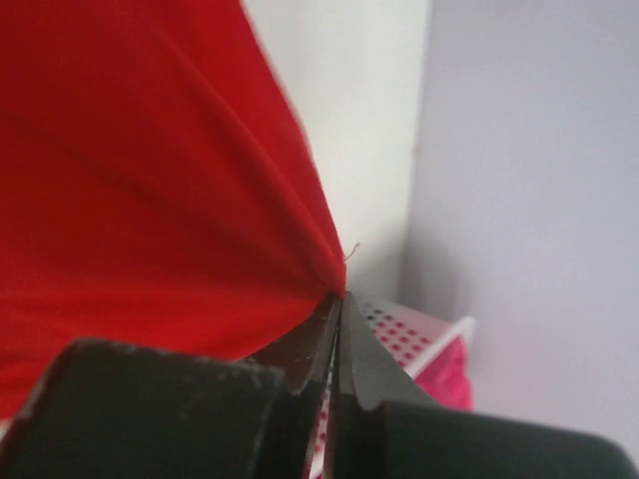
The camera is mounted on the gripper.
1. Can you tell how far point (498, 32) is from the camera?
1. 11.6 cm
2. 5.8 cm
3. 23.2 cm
3
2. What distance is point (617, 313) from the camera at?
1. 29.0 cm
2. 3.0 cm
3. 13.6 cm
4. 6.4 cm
1
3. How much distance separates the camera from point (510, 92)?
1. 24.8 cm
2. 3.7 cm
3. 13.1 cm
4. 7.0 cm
1
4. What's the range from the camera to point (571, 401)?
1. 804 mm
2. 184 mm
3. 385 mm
3
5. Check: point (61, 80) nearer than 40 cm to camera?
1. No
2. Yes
2
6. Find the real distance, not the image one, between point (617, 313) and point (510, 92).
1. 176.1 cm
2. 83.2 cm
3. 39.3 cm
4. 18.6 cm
4
